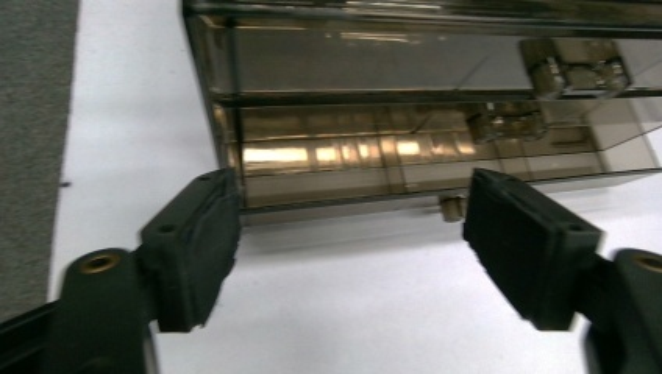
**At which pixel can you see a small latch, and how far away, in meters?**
<448, 206>, 0.162 m

